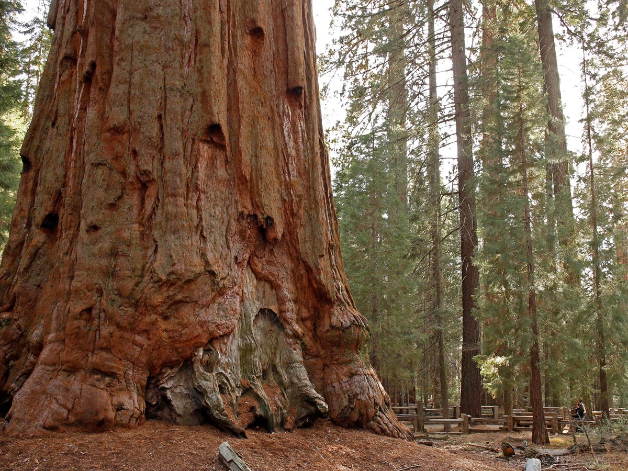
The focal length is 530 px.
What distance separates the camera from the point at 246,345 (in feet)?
18.5

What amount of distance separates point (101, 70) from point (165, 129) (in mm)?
1114

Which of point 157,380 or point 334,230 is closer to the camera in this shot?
point 157,380

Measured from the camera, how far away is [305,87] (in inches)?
277

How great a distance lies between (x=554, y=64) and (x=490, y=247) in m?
9.68

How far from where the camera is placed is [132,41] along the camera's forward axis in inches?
225

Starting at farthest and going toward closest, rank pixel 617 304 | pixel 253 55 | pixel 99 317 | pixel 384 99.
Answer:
pixel 384 99
pixel 617 304
pixel 253 55
pixel 99 317

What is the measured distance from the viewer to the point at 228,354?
5.41 meters

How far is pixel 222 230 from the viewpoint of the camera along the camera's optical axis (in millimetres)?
5661

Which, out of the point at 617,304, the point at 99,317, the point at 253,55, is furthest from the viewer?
the point at 617,304

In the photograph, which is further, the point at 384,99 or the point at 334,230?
the point at 384,99

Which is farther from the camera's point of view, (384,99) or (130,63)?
(384,99)

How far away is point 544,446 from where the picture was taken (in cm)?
1234

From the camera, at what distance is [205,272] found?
5303 mm

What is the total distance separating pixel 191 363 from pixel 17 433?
1.57 metres

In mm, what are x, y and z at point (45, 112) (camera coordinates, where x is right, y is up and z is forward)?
(-3466, 1583, 6832)

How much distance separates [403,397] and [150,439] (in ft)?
83.9

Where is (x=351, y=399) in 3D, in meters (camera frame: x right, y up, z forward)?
(0.45, -1.92, 6.18)

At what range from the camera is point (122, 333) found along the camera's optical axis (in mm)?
5068

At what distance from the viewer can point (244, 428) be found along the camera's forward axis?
5174 millimetres

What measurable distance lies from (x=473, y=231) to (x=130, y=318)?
14.1m

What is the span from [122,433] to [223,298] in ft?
5.11

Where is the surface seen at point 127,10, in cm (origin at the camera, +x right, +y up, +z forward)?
(-204, 247, 579)
